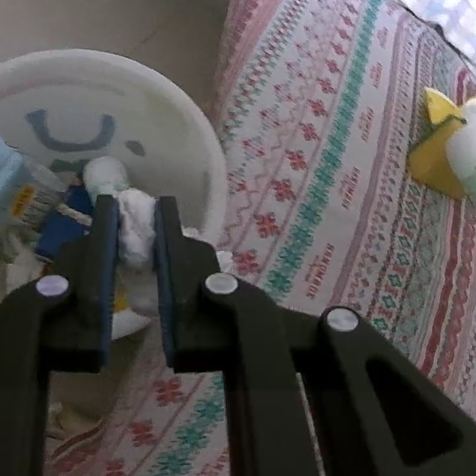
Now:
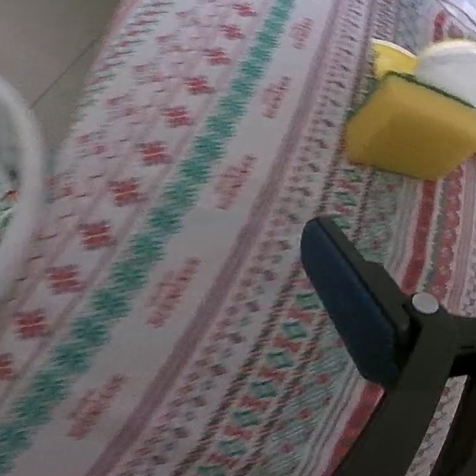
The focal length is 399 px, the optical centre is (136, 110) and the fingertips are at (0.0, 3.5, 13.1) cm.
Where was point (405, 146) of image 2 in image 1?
[454, 172]
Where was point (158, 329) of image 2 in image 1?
[312, 300]
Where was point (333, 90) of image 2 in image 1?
[399, 123]
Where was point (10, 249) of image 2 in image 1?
[213, 234]
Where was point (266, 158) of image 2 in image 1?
[365, 171]
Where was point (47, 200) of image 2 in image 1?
[228, 193]
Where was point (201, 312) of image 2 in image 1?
[337, 287]
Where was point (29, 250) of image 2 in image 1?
[222, 236]
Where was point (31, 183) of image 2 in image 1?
[221, 178]
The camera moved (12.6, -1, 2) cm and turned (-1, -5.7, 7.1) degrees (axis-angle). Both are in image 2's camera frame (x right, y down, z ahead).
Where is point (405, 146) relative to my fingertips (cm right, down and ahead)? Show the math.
Same point in image 1: (454, 172)
Lens distortion: too large to triangulate
Depth ≈ 19.8 cm
Right of the camera ≈ 16.1 cm
Down from the camera ≈ 2.1 cm
From the fingertips = (right, down, depth) − fingertips = (16.1, 2.1, 19.8) − (0.0, 3.5, 13.1) = (16.1, -1.4, 6.7) cm
Is that point where the fingertips would close? no
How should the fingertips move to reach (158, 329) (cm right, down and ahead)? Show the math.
Same point in image 1: (312, 300)
Lens distortion: too large to triangulate
Depth ≈ 16.9 cm
Right of the camera ≈ 1.1 cm
Down from the camera ≈ 10.4 cm
From the fingertips = (right, down, depth) − fingertips = (1.1, 10.4, 16.9) − (0.0, 3.5, 13.1) = (1.1, 6.9, 3.8) cm
Is that point where the fingertips would close? no
